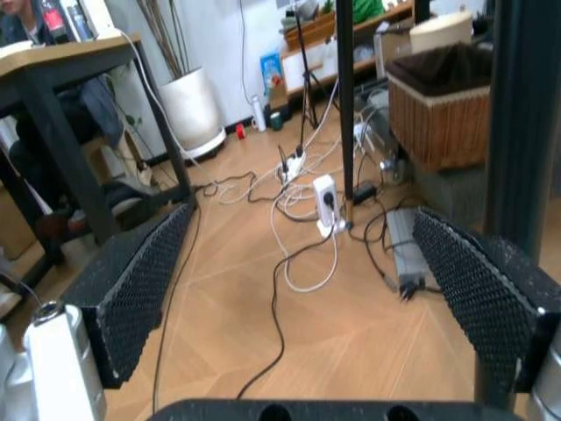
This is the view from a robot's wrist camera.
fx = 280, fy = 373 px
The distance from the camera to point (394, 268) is 89.2 centimetres.
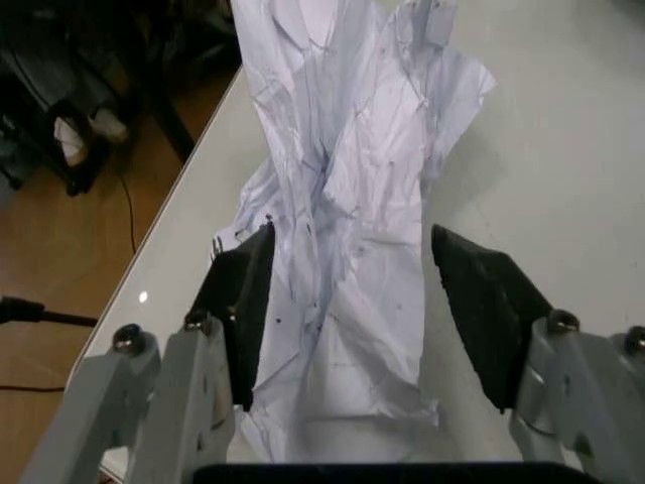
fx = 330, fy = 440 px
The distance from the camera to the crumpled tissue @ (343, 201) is 12.2 centimetres.
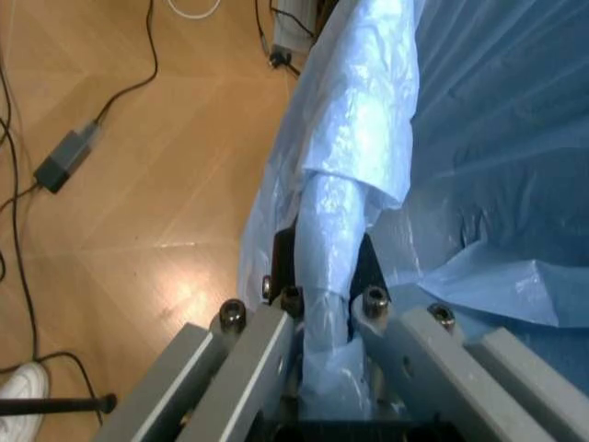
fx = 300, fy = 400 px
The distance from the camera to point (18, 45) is 83.8 centimetres.
